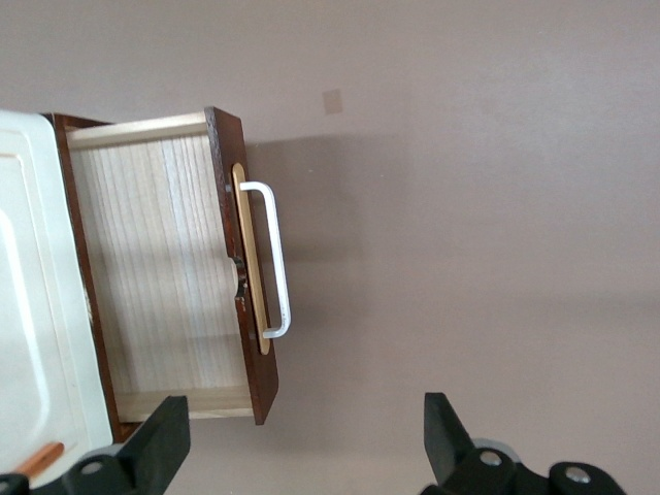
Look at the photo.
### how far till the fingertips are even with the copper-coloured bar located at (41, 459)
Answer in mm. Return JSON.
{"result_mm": 158}

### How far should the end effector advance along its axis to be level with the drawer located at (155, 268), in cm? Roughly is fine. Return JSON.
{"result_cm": 29}

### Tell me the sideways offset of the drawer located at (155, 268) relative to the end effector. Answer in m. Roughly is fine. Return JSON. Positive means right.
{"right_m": -0.19}

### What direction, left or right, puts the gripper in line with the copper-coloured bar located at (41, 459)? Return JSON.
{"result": "left"}

